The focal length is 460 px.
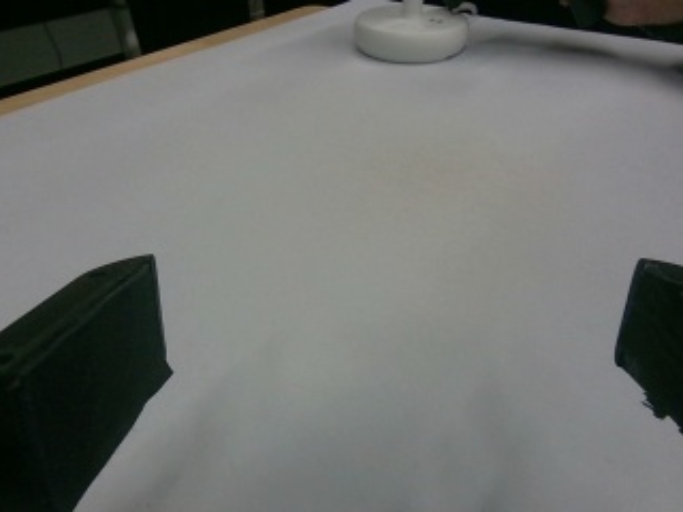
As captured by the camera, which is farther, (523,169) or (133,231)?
(523,169)

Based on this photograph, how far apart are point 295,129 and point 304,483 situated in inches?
10.37

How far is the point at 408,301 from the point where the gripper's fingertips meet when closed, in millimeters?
104

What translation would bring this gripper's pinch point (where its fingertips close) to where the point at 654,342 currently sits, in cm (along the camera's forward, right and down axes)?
(-3.3, 4.4, 0.8)

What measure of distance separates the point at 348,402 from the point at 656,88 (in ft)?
1.328

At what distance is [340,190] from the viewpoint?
0.286m

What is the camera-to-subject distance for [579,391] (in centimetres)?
17.6

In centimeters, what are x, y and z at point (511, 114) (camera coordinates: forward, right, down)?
(36.5, 13.5, -11.3)

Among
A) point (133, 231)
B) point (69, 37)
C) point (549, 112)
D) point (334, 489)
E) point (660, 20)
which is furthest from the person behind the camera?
point (69, 37)

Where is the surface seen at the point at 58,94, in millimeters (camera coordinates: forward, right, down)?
(425, -259, -148)

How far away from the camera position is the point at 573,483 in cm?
15.0

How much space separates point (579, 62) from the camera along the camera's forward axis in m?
0.451

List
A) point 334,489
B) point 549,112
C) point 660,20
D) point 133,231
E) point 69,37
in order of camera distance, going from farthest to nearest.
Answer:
point 69,37
point 660,20
point 549,112
point 133,231
point 334,489

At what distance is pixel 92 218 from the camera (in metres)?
0.269

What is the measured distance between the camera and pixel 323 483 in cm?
15.2

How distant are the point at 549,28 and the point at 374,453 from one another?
1.835ft

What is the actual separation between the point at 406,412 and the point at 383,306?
0.178ft

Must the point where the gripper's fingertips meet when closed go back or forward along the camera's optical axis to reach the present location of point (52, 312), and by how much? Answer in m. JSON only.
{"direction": "back", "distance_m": 0.043}

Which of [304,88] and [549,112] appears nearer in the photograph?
[549,112]

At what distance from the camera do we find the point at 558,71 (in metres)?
0.432

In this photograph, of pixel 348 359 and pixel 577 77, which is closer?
pixel 348 359

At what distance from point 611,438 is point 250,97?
35.8 centimetres

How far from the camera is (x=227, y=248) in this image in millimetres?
246

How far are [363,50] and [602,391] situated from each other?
40.3cm

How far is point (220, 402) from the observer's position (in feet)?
0.580

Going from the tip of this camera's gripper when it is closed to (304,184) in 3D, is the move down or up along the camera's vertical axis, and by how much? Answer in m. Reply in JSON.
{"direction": "up", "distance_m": 0.053}

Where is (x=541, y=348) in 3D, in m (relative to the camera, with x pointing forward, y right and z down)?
(0.191, 0.083, 0.039)
